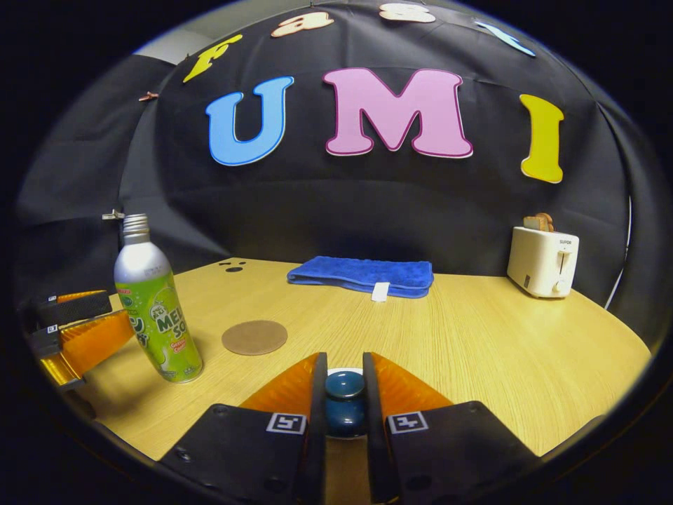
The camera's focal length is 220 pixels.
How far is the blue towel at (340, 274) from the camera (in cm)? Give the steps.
True size ~ 37.3 cm
Edges: (289, 272), (432, 280)
Size in pixels = sqrt((432 - 289)**2 + (280 - 272)**2) = 143 px
Distance = focal length * true size / size in pixels = 220 * 37.3 / 143 = 57.4 cm
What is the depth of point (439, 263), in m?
0.620
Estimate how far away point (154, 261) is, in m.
0.147
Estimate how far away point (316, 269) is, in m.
0.626
